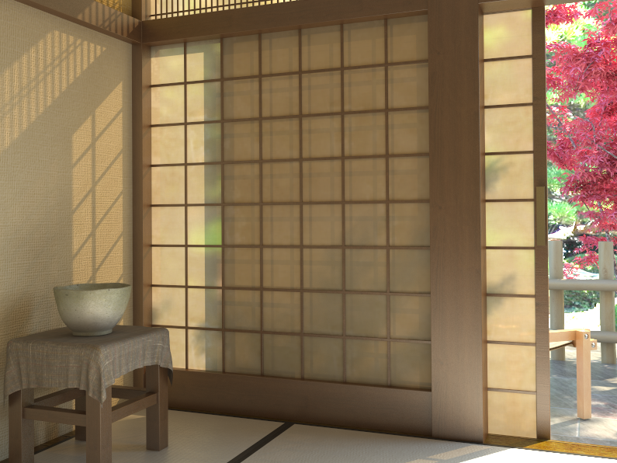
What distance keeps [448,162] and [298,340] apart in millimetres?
1326

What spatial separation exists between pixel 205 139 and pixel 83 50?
847 millimetres

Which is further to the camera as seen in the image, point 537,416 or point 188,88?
point 188,88

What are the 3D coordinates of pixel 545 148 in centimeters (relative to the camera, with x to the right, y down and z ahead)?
(123, -43, 353)

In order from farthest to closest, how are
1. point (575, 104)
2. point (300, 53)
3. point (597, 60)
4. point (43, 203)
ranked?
1. point (575, 104)
2. point (597, 60)
3. point (300, 53)
4. point (43, 203)

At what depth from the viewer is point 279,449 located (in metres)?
3.43

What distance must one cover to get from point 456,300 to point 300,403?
3.56 feet

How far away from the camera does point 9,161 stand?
3362 millimetres

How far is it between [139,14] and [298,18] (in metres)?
1.07

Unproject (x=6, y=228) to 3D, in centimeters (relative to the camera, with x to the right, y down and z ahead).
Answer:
(-146, -1, 335)

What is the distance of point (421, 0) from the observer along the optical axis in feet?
11.7

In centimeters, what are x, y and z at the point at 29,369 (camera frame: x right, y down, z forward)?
(-125, 62, 312)

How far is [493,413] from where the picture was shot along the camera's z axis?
367cm

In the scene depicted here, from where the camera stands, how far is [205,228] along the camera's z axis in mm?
4183

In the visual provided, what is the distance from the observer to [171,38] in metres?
4.14

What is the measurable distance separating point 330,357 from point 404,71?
1.63 meters

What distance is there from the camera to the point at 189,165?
421cm

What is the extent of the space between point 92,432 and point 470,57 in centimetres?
252

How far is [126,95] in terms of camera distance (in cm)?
420

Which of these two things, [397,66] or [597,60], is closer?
[397,66]

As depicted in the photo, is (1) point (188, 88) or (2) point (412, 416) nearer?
(2) point (412, 416)

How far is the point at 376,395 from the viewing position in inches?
148

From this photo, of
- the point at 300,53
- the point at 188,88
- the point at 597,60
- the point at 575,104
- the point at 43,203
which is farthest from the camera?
the point at 575,104
